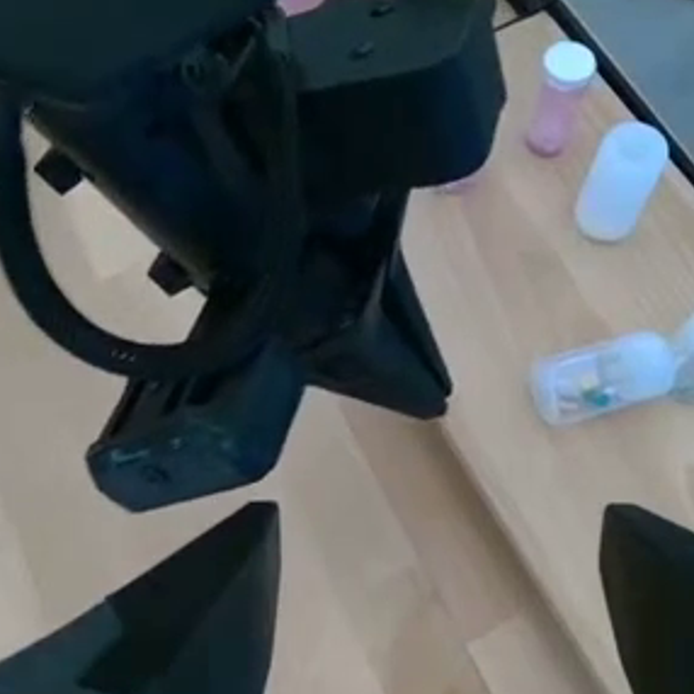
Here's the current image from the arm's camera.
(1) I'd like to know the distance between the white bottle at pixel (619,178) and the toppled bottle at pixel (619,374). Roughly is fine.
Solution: 4 inches.
